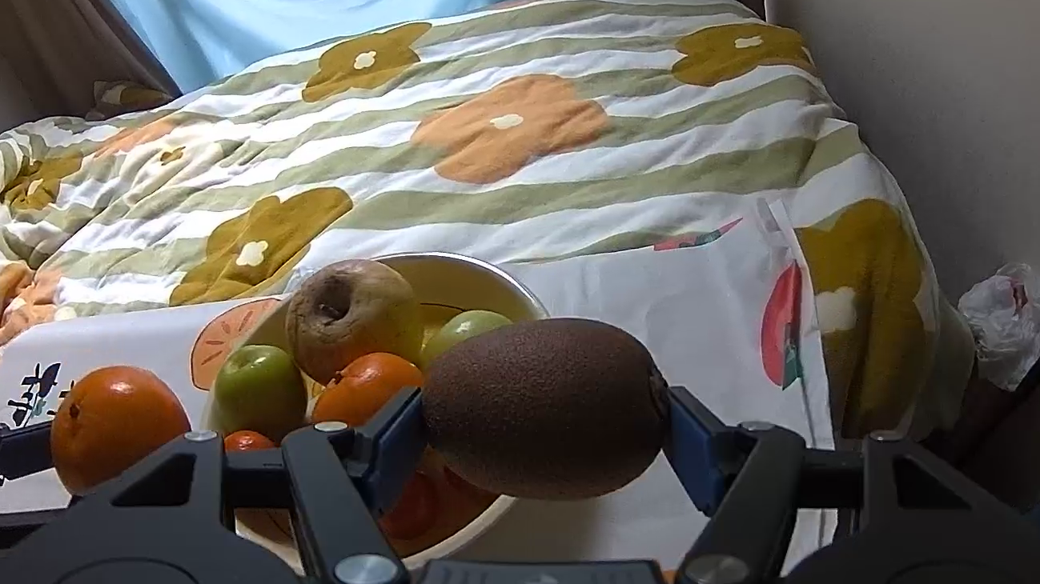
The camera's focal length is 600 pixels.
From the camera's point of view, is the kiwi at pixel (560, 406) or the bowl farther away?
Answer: The bowl is further.
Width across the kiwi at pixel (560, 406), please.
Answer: Somewhere near 53 millimeters.
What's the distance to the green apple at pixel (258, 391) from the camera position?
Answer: 274 millimeters.
